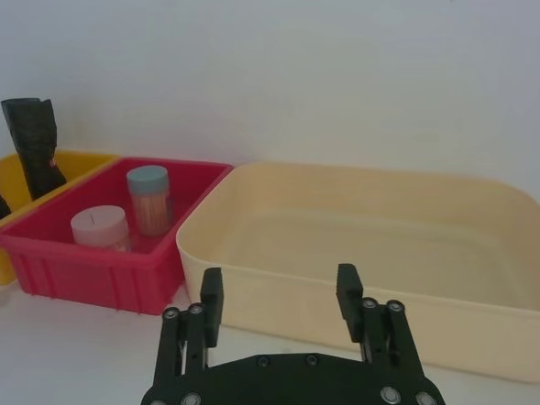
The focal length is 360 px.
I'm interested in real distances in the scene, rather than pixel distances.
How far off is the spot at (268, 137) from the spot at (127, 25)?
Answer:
24.1 centimetres.
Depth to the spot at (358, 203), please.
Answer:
49.5 centimetres.
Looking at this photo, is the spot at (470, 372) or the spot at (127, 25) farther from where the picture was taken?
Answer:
The spot at (127, 25).
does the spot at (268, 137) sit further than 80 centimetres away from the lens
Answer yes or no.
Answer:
No.
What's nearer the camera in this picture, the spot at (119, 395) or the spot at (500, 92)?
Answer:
The spot at (119, 395).
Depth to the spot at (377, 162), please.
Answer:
48.9 centimetres.
